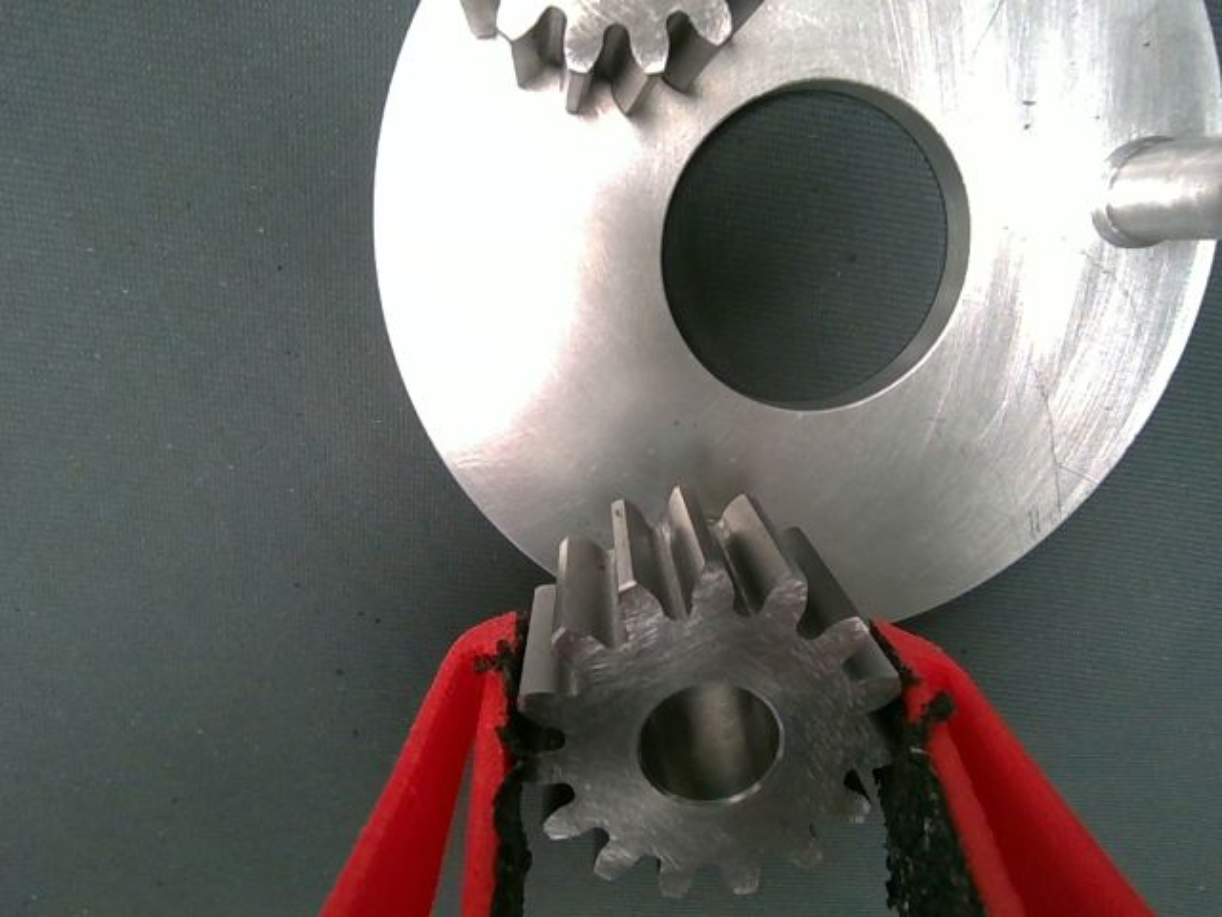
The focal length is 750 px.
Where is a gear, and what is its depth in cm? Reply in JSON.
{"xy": [711, 679], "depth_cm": 7.8}
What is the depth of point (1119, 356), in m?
0.124
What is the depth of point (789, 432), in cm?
12.4
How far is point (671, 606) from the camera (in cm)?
7.9
